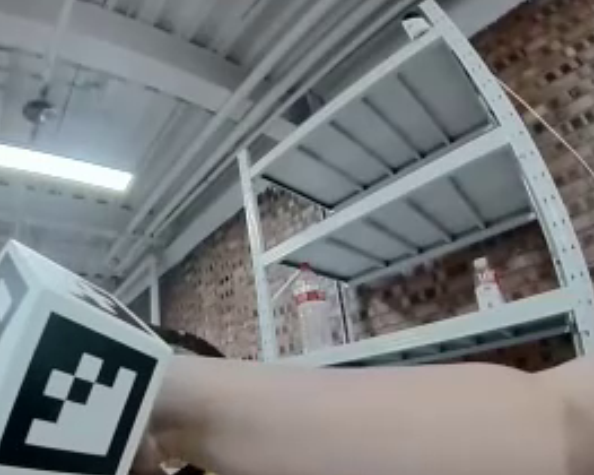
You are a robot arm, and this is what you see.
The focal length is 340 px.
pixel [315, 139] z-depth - 1.4 m
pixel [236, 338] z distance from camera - 2.3 m
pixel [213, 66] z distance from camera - 2.0 m
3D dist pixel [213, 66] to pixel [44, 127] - 1.4 m
